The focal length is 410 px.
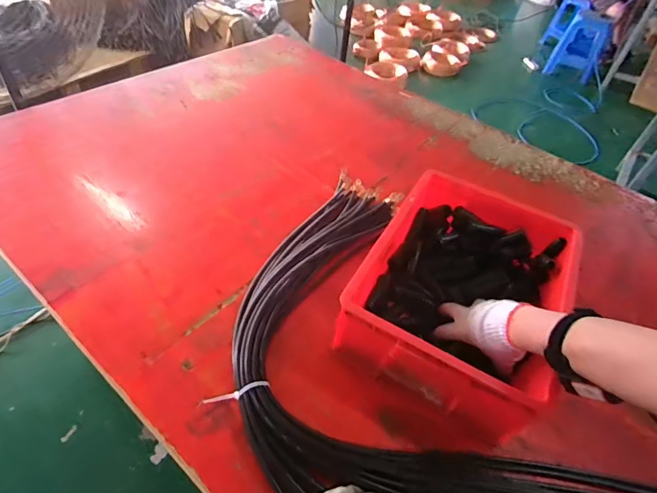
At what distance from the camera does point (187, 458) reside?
0.559 metres

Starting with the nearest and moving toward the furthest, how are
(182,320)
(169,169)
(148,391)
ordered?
1. (148,391)
2. (182,320)
3. (169,169)

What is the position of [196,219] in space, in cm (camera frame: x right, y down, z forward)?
(-28.4, -5.8, 87.5)

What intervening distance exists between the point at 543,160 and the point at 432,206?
54.1 cm

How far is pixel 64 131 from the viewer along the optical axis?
1.004 m

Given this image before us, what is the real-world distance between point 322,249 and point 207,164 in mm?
403

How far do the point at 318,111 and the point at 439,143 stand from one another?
0.368 metres

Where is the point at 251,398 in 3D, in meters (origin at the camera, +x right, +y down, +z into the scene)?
(-0.110, 0.216, 0.586)

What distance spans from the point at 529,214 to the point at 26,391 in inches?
59.36

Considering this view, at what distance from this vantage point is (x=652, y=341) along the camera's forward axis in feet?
1.333

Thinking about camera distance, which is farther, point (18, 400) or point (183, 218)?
point (18, 400)

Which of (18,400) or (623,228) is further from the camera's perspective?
(18,400)

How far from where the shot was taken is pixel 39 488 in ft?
3.732

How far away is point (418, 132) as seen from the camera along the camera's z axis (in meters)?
1.253

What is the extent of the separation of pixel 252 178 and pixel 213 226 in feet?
0.611

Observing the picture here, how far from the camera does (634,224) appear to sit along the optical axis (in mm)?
1065

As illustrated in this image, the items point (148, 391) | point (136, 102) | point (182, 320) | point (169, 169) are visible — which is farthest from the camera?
point (136, 102)

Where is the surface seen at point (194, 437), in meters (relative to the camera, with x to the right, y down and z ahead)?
(-0.192, 0.272, 0.582)

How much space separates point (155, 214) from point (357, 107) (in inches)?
28.66

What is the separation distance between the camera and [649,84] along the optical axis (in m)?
1.703

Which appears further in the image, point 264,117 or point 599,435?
point 264,117

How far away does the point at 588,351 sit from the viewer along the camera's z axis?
45.3cm

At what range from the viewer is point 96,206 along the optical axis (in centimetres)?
83.3
